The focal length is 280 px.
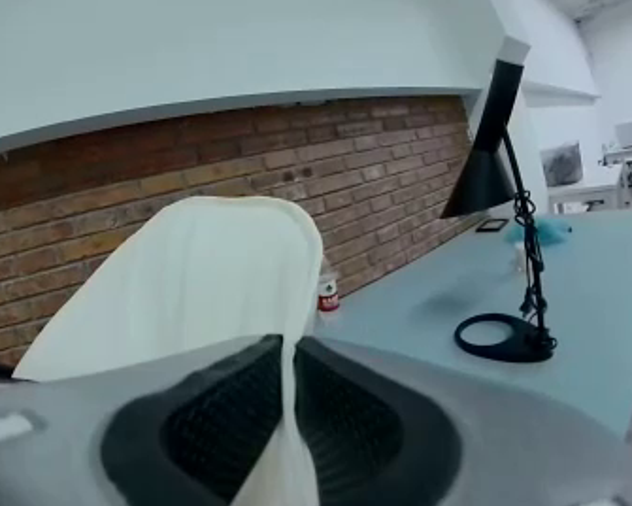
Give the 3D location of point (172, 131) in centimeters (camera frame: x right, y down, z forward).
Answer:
(-39.2, -32.6, 67.0)

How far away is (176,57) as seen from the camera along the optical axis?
21.07 inches

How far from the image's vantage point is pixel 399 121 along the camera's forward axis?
1.098m

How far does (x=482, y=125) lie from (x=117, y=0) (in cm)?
87.5

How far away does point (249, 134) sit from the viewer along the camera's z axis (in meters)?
0.785

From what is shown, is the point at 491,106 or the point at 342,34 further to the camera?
the point at 342,34

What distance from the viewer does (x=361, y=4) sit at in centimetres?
81.0

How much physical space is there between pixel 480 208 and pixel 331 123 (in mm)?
644

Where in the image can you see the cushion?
[185, 278]

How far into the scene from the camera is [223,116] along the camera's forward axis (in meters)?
0.737

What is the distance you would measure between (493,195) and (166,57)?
2.497 feet

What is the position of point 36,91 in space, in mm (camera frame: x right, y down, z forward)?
(-611, -328, 384)

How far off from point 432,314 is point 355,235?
38.6 cm

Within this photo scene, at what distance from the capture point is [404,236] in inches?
44.83

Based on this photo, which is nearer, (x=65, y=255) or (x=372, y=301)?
(x=65, y=255)

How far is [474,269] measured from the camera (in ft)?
3.030

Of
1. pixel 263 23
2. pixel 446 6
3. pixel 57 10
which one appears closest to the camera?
pixel 57 10

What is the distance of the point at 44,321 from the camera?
550 millimetres
